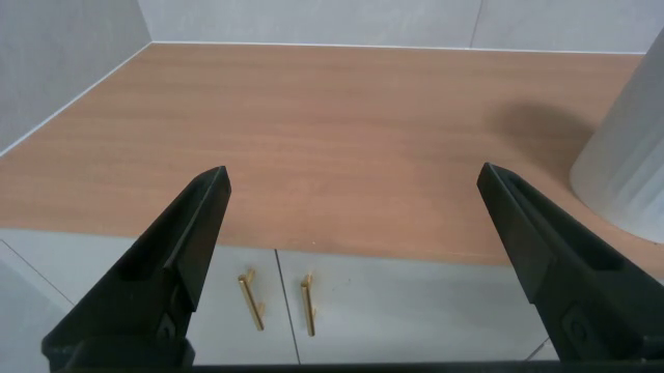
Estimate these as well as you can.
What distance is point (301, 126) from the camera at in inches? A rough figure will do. 22
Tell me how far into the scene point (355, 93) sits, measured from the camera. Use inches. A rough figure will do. 25
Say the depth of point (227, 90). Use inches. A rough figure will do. 26
